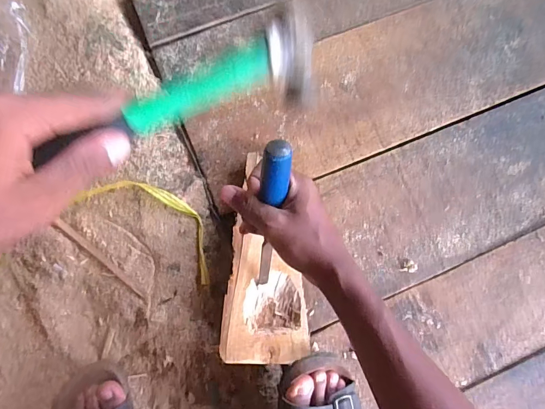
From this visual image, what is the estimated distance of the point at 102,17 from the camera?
542 mm

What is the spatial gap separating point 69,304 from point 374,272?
0.414m

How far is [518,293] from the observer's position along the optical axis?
54.1 centimetres

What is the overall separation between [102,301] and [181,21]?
405 mm

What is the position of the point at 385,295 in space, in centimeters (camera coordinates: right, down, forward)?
(15.5, 12.6, 52.9)

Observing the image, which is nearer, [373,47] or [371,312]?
[371,312]

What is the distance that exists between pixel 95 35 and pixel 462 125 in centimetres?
54.3

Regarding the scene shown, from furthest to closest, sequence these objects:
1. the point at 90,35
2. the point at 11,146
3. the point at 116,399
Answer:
the point at 90,35 > the point at 116,399 > the point at 11,146

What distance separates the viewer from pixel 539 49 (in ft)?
1.921

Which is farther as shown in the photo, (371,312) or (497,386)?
(497,386)

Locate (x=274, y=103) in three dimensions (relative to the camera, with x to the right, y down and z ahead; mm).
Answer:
(4, -145, 550)

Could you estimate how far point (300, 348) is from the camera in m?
0.458

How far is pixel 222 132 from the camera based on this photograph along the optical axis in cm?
54.0

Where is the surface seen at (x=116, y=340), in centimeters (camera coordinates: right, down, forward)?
(-20.8, 18.2, 51.3)

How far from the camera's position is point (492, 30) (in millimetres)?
587

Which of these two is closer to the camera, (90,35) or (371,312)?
(371,312)

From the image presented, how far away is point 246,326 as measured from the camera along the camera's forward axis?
0.454 meters

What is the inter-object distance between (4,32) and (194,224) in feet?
1.246

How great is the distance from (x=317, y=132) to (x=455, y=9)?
0.961 feet

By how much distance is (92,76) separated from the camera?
53.1cm

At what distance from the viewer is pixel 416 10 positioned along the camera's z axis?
1.906 feet

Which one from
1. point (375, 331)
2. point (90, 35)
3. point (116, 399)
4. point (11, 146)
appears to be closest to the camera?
point (11, 146)

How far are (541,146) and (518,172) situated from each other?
0.056 metres
